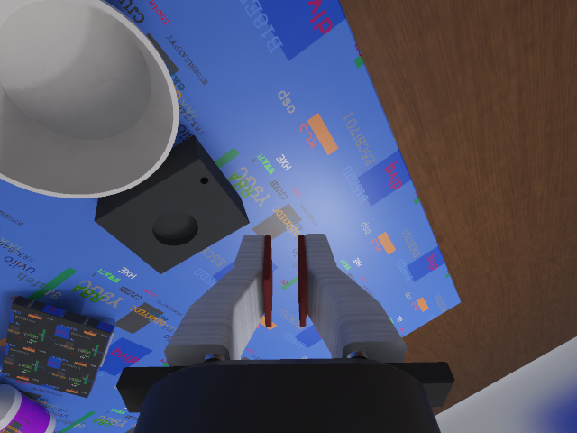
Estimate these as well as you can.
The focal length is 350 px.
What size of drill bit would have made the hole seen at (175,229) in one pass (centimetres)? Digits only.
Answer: 4.2
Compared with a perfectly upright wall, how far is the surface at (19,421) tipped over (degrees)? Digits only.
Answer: 33
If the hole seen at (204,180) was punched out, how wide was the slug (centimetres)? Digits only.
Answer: 0.7
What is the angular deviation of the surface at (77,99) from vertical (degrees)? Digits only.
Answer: 90
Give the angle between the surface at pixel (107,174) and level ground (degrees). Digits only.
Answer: 80
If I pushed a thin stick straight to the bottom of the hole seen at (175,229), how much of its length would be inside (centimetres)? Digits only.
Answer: 0.9
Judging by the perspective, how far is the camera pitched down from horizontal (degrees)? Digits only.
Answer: 48
